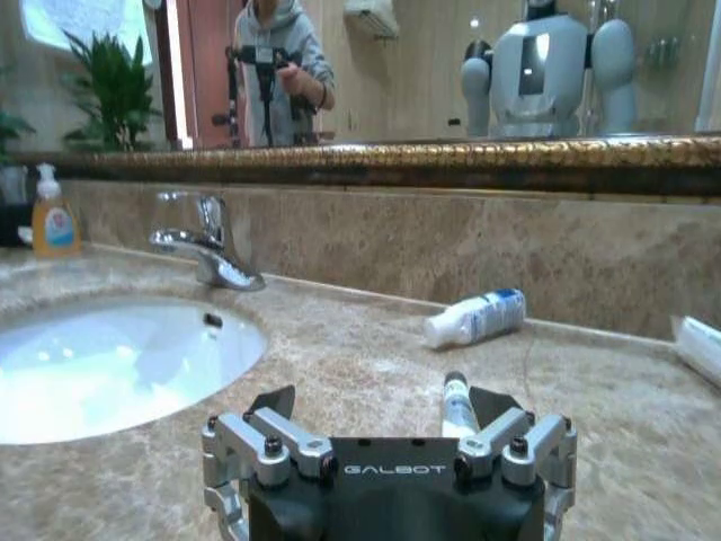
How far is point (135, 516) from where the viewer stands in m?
0.227

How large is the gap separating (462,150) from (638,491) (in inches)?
13.86

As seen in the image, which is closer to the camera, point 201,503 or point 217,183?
point 201,503

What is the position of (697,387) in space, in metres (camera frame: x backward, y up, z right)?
(-0.352, -0.076, 0.322)

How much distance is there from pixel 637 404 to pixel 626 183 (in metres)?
0.206

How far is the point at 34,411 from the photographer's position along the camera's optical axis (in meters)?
0.349

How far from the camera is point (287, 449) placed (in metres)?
0.135

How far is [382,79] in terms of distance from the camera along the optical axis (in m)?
2.883

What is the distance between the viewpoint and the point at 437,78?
2.852 metres

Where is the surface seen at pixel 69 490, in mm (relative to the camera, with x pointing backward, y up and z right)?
(-246, -105, -197)

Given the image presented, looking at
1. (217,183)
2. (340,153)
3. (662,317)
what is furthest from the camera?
(217,183)

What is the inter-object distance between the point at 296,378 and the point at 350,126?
2.280m

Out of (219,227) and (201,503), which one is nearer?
(201,503)

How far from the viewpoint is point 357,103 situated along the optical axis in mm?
2586

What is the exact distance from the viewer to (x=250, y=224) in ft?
2.318

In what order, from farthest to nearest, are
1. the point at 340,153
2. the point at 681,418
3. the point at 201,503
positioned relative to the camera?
the point at 340,153, the point at 681,418, the point at 201,503

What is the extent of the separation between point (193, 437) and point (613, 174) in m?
0.490

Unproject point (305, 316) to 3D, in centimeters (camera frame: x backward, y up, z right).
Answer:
(-52.2, -3.7, -8.2)

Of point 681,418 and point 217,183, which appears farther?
point 217,183

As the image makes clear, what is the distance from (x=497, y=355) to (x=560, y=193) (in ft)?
0.598

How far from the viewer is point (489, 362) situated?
1.309 feet

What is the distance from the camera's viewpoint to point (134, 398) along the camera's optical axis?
0.375 metres

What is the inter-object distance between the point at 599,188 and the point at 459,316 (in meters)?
0.211
